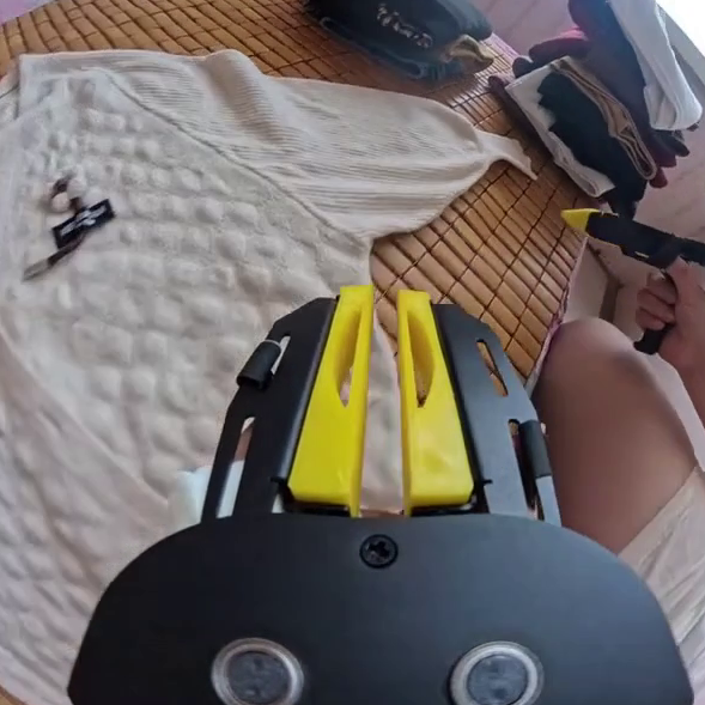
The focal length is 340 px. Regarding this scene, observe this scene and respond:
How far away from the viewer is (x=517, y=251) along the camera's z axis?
331 mm

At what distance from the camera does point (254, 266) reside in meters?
0.221

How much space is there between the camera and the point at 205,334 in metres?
0.205

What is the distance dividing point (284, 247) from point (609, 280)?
160.0 centimetres

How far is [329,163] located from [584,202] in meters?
0.427

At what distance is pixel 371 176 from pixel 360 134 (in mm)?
56

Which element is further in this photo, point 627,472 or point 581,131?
point 581,131

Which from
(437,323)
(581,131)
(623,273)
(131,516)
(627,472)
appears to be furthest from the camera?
(623,273)

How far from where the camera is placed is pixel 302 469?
0.233 ft

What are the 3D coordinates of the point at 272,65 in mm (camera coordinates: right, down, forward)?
(-102, -314, 284)

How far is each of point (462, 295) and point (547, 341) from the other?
12.7 cm

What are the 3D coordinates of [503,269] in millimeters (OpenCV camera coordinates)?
(155, -82, 316)

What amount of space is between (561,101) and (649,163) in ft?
0.523

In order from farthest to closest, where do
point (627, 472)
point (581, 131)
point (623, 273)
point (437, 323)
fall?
point (623, 273) → point (581, 131) → point (627, 472) → point (437, 323)

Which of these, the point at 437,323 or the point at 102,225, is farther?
the point at 102,225

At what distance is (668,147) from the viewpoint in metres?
0.278

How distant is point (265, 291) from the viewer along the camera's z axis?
22.0 cm

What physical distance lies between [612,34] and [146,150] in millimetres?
593

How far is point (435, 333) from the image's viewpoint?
9.8cm

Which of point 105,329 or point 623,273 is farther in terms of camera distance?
point 623,273

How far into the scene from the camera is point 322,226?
0.238 metres

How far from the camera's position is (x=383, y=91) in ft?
1.052

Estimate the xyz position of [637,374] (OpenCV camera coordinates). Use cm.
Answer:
(28.0, 3.5, 26.2)
